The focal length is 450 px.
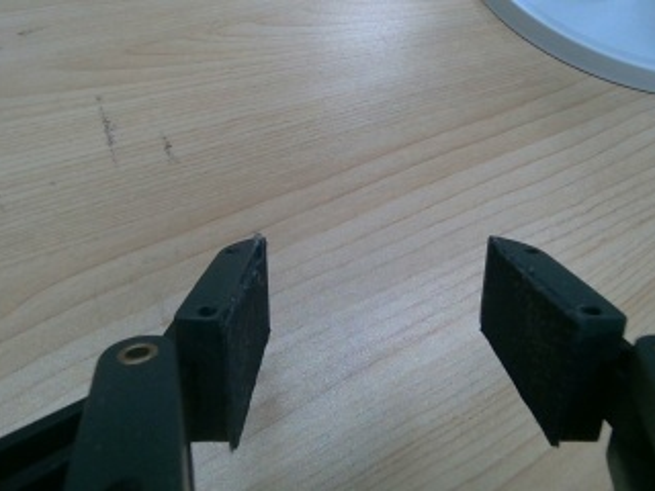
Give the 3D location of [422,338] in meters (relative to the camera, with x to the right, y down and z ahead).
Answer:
(0.033, 0.032, 0.152)

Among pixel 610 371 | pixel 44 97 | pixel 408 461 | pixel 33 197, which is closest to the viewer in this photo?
pixel 610 371

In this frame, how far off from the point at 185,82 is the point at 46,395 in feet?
0.458

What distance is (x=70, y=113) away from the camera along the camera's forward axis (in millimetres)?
188

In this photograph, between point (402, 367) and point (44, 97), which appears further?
point (44, 97)

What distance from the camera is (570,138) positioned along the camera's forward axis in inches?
8.07

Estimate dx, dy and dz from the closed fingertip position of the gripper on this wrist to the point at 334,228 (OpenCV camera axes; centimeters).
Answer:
(-0.7, -1.4, 5.8)

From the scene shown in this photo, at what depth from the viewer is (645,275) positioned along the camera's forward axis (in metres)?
0.172

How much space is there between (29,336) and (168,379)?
0.109m

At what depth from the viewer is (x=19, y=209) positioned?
16.4 cm

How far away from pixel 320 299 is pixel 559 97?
16.2 centimetres

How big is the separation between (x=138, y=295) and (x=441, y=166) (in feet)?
0.427

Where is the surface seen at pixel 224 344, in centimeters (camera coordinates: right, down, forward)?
(-1.7, 1.6, 7.1)

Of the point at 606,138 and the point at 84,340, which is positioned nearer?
the point at 84,340

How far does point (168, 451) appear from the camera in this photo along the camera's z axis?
0.051 m

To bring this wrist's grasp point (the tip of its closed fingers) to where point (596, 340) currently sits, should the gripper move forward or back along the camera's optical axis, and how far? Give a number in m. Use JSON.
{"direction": "back", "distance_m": 0.045}

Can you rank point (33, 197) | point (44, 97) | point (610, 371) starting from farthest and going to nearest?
point (44, 97) > point (33, 197) > point (610, 371)

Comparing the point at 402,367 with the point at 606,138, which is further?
the point at 606,138

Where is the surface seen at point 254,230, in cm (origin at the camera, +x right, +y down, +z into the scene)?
(-2.7, -0.6, 16.7)

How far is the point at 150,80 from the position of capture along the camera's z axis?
201mm

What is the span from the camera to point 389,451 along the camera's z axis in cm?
13.4

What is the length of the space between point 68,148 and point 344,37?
14.0cm

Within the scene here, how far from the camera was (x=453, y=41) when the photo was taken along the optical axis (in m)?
0.232

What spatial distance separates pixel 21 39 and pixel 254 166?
0.134 m

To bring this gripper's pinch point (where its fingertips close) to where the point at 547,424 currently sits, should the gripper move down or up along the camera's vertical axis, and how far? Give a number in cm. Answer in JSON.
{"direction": "down", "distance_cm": 2.4}

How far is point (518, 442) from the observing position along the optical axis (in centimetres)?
13.8

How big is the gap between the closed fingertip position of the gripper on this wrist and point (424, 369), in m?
0.052
